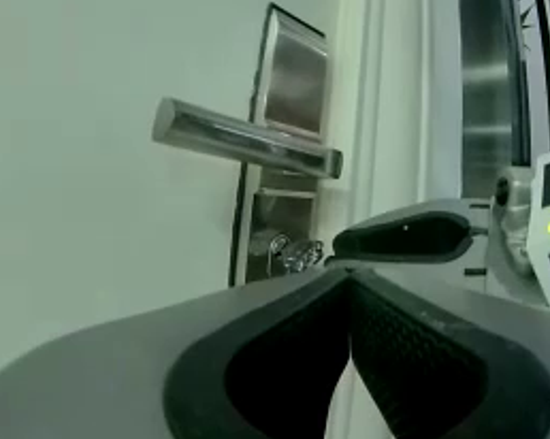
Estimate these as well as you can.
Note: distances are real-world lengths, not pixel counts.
From pixel (171, 229) to pixel (312, 41) it is 20 centimeters.
Of the two, pixel (312, 41) and pixel (418, 312), the one nearest the camera is pixel (418, 312).
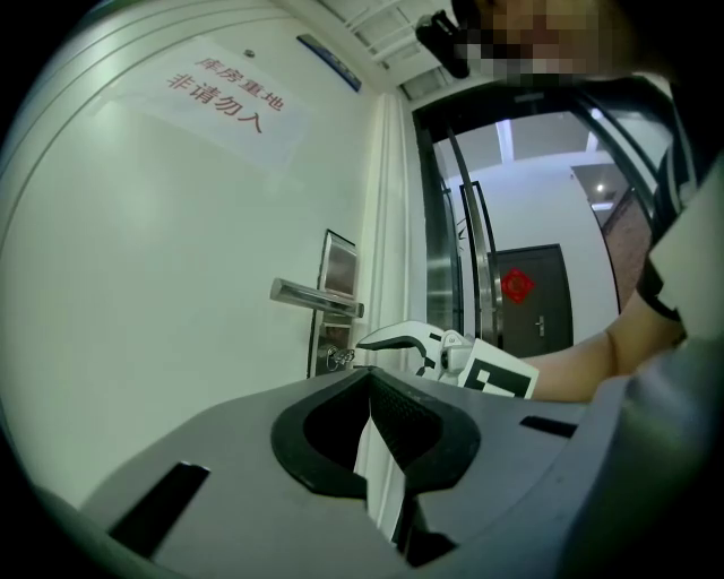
From pixel (247, 292) to pixel (243, 163) it is 17 centimeters.
Of the two, pixel (247, 292) and pixel (290, 316), the one nearest the camera is pixel (247, 292).
